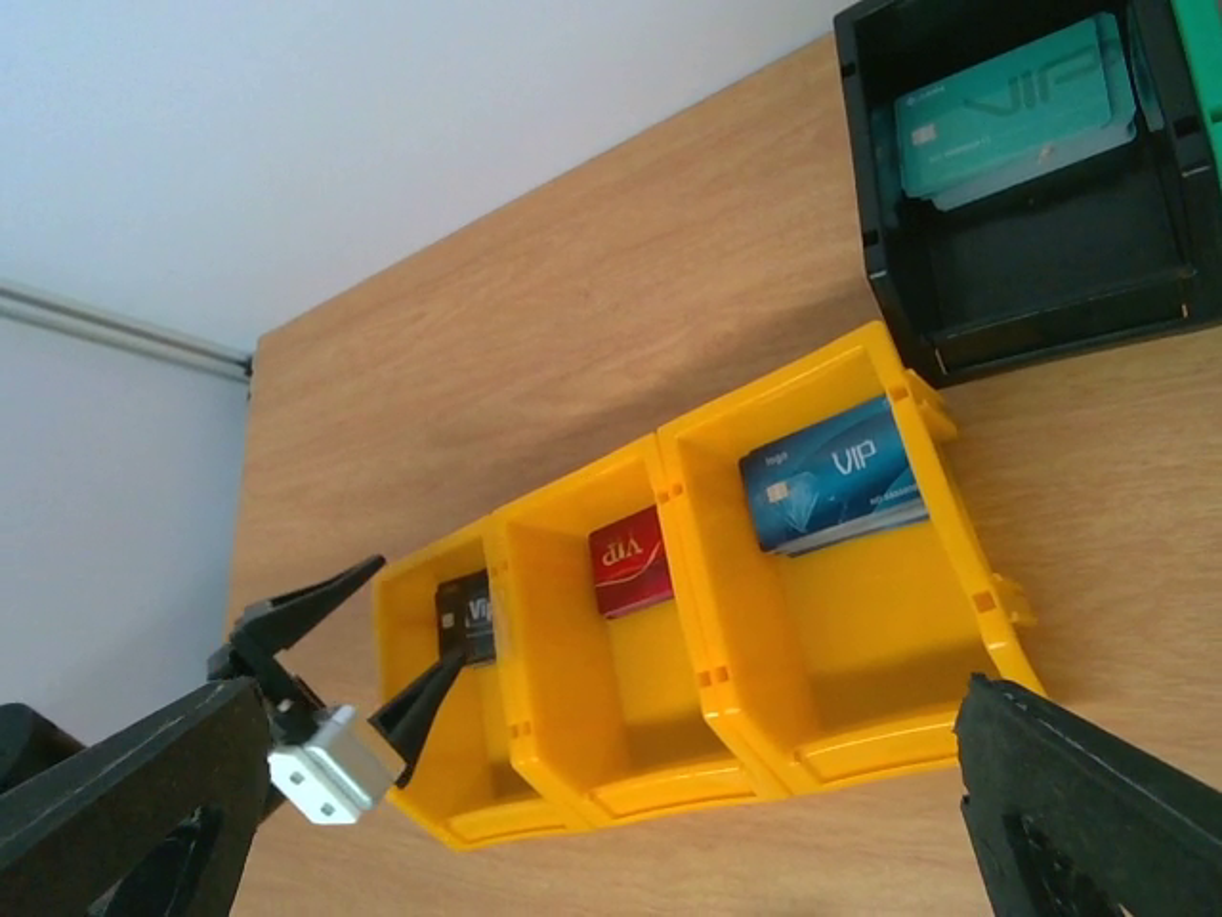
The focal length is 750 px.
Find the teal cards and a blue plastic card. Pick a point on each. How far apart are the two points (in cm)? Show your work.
Teal cards: at (1012, 117), depth ≈ 33.9 cm
Blue plastic card: at (833, 488), depth ≈ 36.5 cm
Difference across the image ≈ 18.6 cm
Depth difference = 36.5 − 33.9 = 2.6 cm
Total distance = √(difference across the image² + depth difference²) = √(18.6² + 2.6²) = 18.8 cm
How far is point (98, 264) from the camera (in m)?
0.695
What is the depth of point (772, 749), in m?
0.325
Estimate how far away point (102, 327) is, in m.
0.781
